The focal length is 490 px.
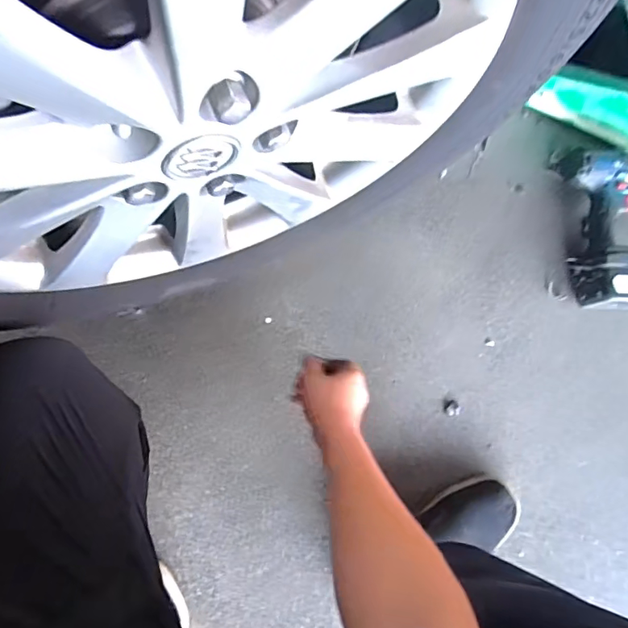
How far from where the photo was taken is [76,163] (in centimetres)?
33.0

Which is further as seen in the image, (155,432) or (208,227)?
(155,432)

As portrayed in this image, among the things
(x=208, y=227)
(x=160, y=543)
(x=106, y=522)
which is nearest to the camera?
(x=106, y=522)

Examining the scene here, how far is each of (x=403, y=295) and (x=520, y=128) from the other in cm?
34.7

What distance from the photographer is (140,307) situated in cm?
72.5

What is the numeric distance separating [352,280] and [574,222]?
38.7 cm

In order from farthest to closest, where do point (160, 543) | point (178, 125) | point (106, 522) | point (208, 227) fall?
point (160, 543)
point (208, 227)
point (106, 522)
point (178, 125)

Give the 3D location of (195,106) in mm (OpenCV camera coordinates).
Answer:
(-72, -127, 309)

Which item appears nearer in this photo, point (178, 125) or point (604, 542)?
point (178, 125)

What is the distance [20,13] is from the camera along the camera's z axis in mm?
221

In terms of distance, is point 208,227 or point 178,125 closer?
point 178,125

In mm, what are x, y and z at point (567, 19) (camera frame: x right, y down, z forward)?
(179, -207, 349)

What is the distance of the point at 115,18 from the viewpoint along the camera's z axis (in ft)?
1.017

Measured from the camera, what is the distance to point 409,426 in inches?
29.50

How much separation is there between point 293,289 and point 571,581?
24.67 inches

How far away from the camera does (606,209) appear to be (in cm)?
77.2

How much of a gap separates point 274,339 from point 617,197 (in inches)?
22.99

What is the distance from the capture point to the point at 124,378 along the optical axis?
0.713 m

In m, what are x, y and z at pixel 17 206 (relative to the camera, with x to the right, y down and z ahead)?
(-0.210, -0.076, 0.359)

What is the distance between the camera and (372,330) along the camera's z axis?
0.763 m

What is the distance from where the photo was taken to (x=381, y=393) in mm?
756

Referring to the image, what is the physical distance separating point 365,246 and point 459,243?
0.162 metres

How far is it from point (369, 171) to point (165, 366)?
40.7 cm
